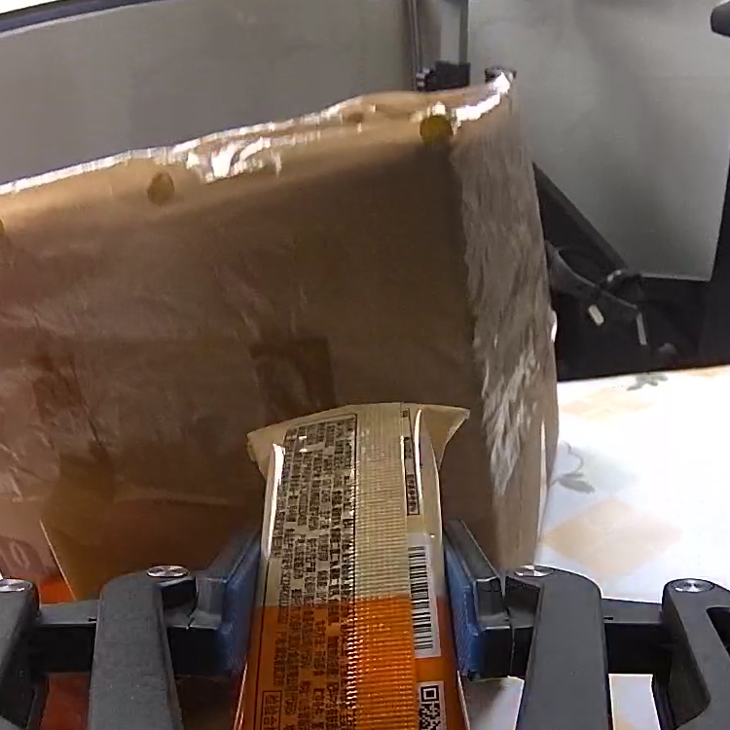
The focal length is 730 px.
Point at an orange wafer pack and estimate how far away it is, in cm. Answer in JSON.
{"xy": [354, 639], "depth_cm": 10.4}
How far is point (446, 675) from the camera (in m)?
0.098
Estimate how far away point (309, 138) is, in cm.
21.5
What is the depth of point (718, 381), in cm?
48.9
